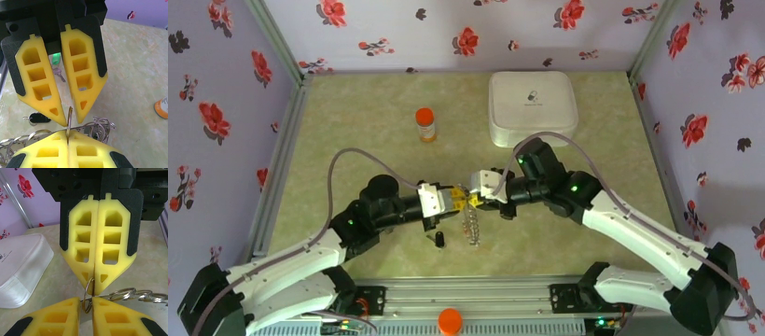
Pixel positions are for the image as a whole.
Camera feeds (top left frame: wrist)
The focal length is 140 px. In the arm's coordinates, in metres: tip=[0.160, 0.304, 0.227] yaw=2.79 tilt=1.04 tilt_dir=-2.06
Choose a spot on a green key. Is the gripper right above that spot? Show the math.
Green key: at (56, 63)
Spot straight below the gripper: (44, 162)
Gap right in the picture ≈ 0.017 m
Gap up in the picture ≈ 0.250 m
Picture right, in the arm's axes = (cos(yaw), sin(yaw)) = (cos(2.79), sin(2.79)) = (-0.939, 0.344)
Picture up, in the arm's axes = (-sin(yaw), cos(yaw)) = (-0.344, -0.939)
Move = gap right · picture right + gap up · picture up = 0.017 · (-0.939, 0.344) + 0.250 · (-0.344, -0.939) = (-0.102, -0.229) m
New position = tip + move = (0.160, 0.304) + (-0.102, -0.229) = (0.058, 0.075) m
Distance to move = √((-0.102)² + (-0.229)²) = 0.251 m
Lined up (within 0.02 m)? 0.251 ≥ 0.02, so no
